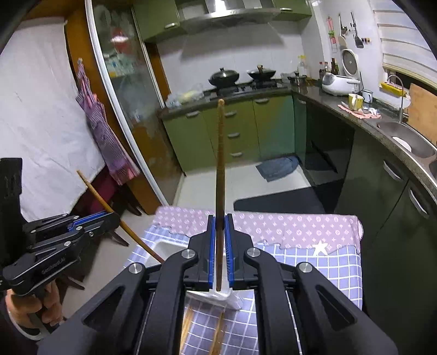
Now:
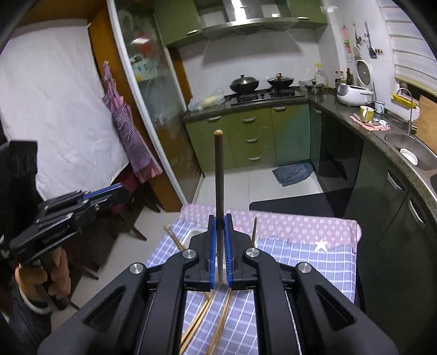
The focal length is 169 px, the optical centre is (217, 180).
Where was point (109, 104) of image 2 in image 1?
[83, 104]
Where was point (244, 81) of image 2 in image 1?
[224, 74]
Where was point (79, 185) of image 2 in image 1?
[54, 192]
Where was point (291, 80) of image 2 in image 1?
[273, 71]
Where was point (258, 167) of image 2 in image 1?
[241, 163]
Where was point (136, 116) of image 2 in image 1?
[110, 115]
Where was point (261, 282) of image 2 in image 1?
on the gripper
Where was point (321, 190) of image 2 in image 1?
[308, 184]
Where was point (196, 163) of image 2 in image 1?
[176, 162]
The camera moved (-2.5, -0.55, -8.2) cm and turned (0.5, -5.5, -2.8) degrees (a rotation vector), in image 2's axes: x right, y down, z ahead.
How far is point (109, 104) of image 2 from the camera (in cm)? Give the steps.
Same point in image 1: (83, 104)
Lens distortion: too large to triangulate
Depth ≈ 100.2 cm
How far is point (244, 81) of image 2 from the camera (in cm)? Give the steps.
Same point in image 1: (224, 74)
Lens distortion: too large to triangulate
Depth ≈ 146.5 cm
